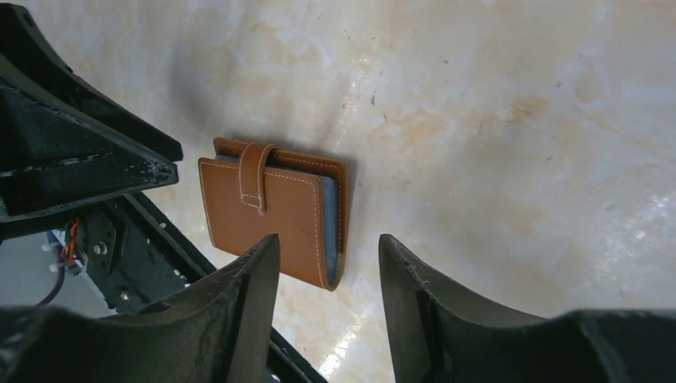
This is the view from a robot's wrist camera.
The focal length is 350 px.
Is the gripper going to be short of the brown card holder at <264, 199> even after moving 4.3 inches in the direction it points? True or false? false
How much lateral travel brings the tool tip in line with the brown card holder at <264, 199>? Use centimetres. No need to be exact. left: 4 centimetres
